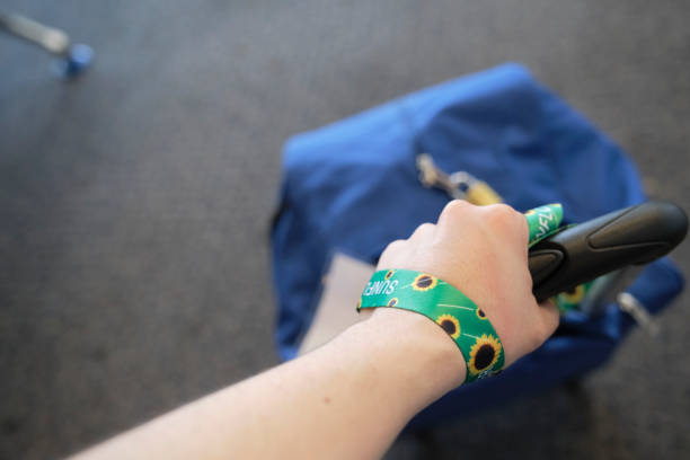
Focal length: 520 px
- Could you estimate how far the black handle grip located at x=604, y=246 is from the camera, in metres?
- Approximately 0.297 m
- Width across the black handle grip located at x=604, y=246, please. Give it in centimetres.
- Approximately 3.1 cm
